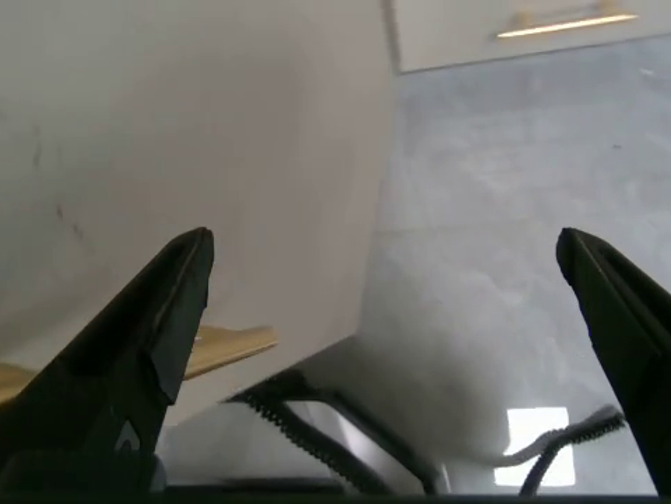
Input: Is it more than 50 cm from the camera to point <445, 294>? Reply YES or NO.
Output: YES
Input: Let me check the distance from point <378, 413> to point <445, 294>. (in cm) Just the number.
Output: 23.0
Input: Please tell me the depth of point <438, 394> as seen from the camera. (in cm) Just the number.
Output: 75.1
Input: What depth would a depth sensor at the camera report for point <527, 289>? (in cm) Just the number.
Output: 74.1
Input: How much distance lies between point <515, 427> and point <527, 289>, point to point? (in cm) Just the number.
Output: 22.2
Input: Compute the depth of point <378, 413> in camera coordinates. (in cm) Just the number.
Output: 77.4
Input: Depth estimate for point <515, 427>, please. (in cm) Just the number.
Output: 72.0
